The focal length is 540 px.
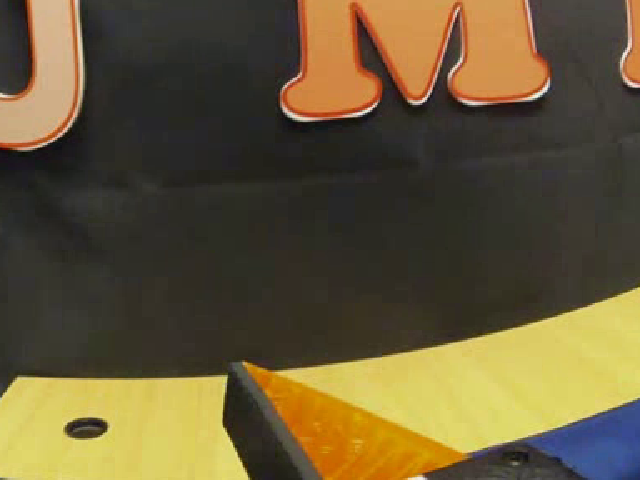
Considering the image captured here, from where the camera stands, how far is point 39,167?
635 millimetres

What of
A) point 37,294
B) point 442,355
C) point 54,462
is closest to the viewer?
point 54,462

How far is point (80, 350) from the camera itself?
0.76 meters

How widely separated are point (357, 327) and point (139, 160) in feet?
1.37

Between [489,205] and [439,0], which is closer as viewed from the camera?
[439,0]

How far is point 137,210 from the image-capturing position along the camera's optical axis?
67.1cm

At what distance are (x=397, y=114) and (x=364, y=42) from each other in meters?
0.11

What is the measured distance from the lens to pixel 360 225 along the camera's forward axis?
72.2 cm

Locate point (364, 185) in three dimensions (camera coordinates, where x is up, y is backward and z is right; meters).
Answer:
(0.075, -0.697, 0.058)

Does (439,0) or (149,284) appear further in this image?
(149,284)

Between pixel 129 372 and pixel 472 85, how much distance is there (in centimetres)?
67.6

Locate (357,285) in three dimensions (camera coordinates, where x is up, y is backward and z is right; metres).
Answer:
(-0.073, -0.765, 0.056)

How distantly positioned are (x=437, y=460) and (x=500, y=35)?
66.8 centimetres

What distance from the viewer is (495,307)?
844mm

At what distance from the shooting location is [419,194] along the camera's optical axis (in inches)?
28.23

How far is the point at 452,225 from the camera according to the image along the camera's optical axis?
2.464 feet

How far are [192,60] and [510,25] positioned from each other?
43.1cm

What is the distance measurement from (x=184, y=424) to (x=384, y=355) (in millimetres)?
327

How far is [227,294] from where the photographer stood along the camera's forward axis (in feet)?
2.44

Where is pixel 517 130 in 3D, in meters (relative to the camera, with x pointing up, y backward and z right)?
(0.149, -0.709, 0.288)

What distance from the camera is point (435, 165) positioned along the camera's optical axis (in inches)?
27.73

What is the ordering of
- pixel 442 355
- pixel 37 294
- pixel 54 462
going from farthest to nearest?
pixel 442 355 > pixel 37 294 > pixel 54 462
